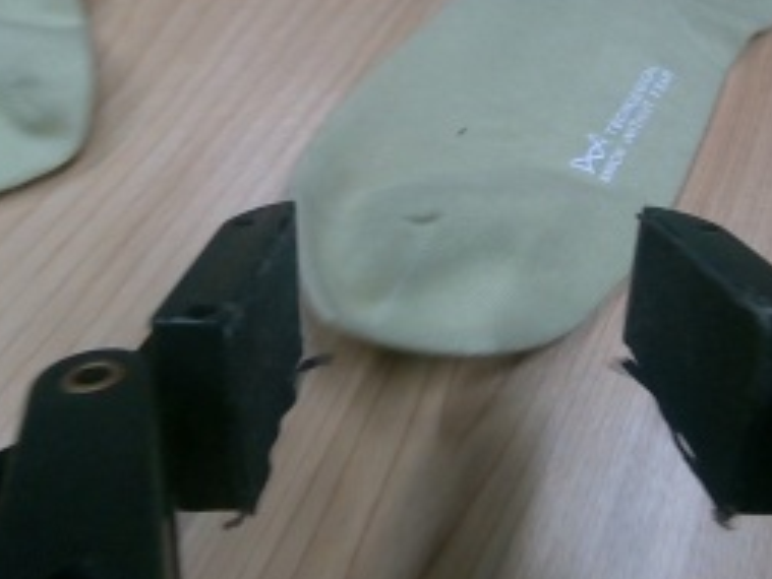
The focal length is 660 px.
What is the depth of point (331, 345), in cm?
13.3
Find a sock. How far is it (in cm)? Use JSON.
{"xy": [489, 159], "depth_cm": 15.6}
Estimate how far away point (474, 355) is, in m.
0.13
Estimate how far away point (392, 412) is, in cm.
12.7
